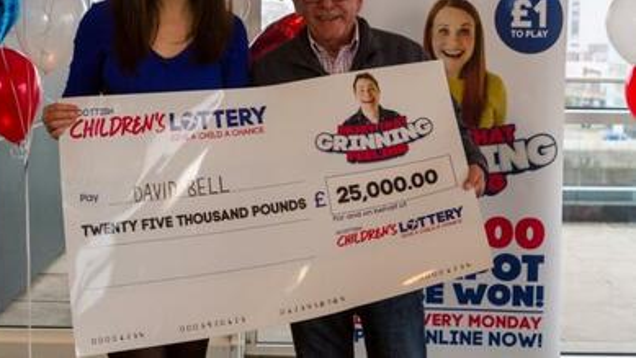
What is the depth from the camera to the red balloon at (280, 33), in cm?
233.8
